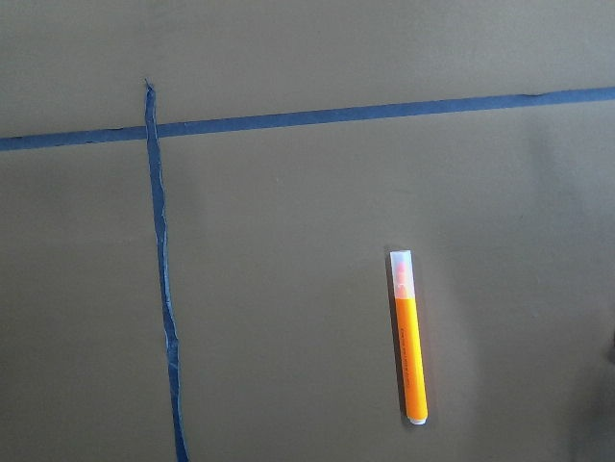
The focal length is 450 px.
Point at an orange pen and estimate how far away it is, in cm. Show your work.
Pixel: (415, 397)
Endpoints: (400, 252), (418, 424)
Size in the image = √((418 - 400)² + (424 - 252)²) = 173 px
True size ≈ 13.4 cm
Depth = focal length · true size / size in the image = 450 · 13.4 / 173 = 34.9 cm
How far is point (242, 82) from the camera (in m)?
0.35
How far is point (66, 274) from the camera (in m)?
0.34
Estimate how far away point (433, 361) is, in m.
0.35
